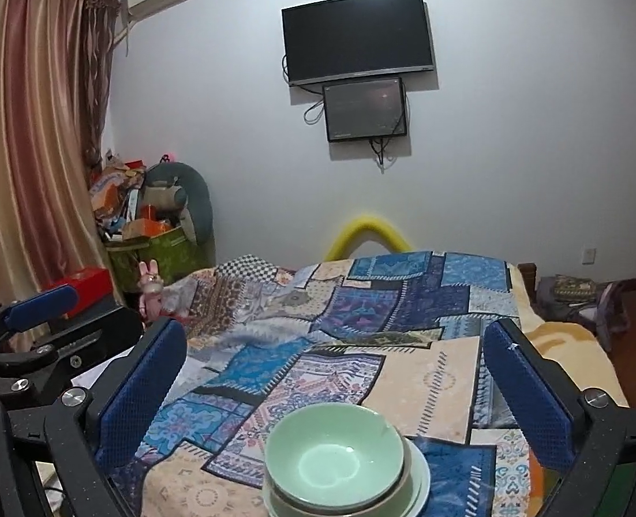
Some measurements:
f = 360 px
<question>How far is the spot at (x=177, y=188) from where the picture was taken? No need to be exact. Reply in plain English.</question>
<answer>Roughly 188 cm from the viewpoint.</answer>
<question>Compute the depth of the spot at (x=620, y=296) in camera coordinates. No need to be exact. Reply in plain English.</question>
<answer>Roughly 124 cm.</answer>
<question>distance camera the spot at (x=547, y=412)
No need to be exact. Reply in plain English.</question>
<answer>About 8 cm.</answer>
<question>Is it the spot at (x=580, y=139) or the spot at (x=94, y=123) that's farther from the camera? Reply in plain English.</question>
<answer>Looks like the spot at (x=94, y=123).</answer>
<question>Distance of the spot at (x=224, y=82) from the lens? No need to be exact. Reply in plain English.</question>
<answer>180 cm from the camera.</answer>
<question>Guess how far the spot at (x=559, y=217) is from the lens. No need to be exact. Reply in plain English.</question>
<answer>157 cm from the camera.</answer>
